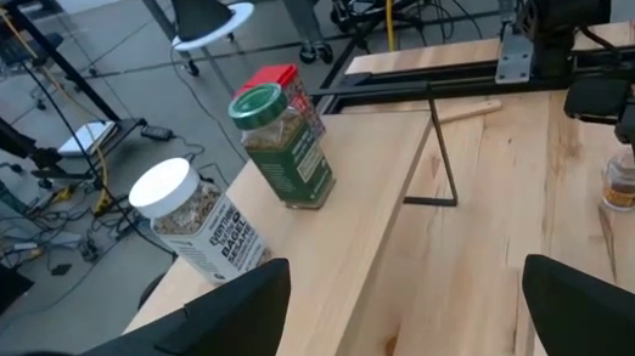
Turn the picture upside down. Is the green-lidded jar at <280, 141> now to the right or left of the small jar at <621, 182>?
Right

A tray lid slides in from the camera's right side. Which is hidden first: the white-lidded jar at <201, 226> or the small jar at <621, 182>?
The small jar

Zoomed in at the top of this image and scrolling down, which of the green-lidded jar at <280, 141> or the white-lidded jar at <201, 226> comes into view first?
The green-lidded jar

